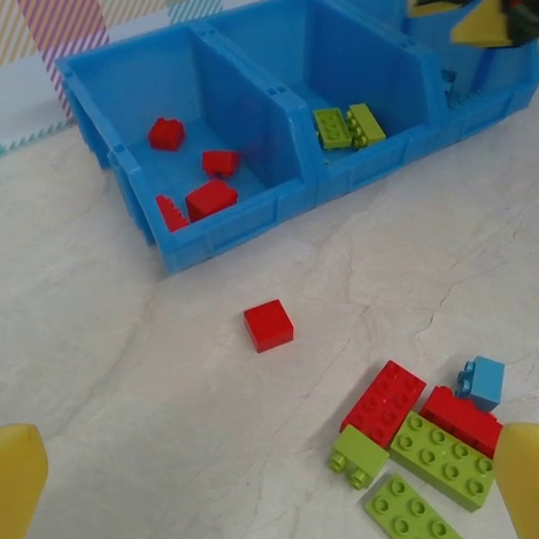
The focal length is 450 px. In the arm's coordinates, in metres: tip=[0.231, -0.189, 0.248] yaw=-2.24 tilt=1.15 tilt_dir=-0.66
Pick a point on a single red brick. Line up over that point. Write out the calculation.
Single red brick: at (269, 325)
Spot straight below the gripper: below the picture
Gap right in the picture ≈ -0.002 m
Gap up in the picture ≈ 0.167 m
Picture right, in the arm's axes = (cos(yaw), sin(yaw)) = (cos(-2.24), sin(-2.24)) = (-0.620, -0.784)
Picture up, in the arm's axes = (-sin(yaw), cos(yaw)) = (0.784, -0.620)
Move = gap right × picture right + gap up × picture up = -0.002 × (-0.620, -0.784) + 0.167 × (0.784, -0.620) = (0.132, -0.102) m
Target = tip + move = (0.231, -0.189) + (0.132, -0.102) = (0.363, -0.291) m
Length of the move = √(0.132² + (-0.102)²) = 0.167 m
Already lined up (within 0.02 m)? 0.167 ≥ 0.02, so no
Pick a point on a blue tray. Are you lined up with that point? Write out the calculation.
Blue tray: at (248, 230)
Spot straight below the gripper: below the picture
Gap right in the picture ≈ -0.019 m
Gap up in the picture ≈ 0.261 m
Picture right, in the arm's axes = (cos(yaw), sin(yaw)) = (cos(-2.24), sin(-2.24)) = (-0.620, -0.784)
Picture up, in the arm's axes = (-sin(yaw), cos(yaw)) = (0.784, -0.620)
Move = gap right × picture right + gap up × picture up = -0.019 × (-0.620, -0.784) + 0.261 × (0.784, -0.620) = (0.216, -0.147) m
Target = tip + move = (0.231, -0.189) + (0.216, -0.147) = (0.447, -0.336) m
Length of the move = √(0.216² + (-0.147)²) = 0.261 m
Lined up (within 0.02 m)? 0.261 ≥ 0.02, so no
